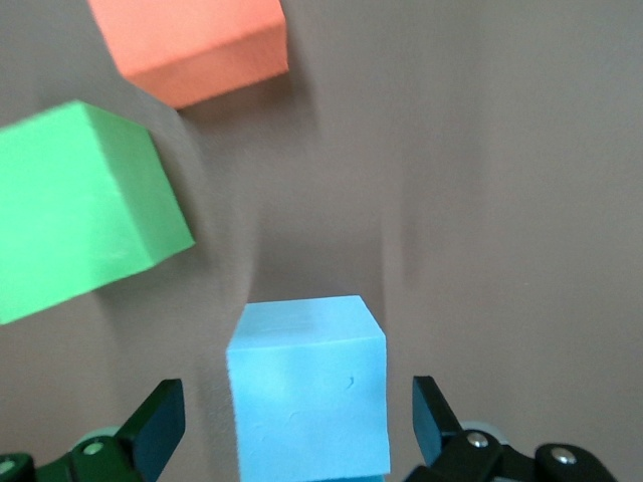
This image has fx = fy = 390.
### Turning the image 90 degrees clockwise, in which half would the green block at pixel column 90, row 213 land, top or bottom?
Top

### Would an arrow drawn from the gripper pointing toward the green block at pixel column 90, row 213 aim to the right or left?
Left

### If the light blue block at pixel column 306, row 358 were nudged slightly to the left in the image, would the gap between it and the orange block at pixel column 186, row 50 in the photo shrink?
Yes

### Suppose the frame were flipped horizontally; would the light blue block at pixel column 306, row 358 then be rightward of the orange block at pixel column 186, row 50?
No

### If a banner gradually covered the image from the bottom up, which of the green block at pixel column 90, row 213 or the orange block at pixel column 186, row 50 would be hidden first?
The green block

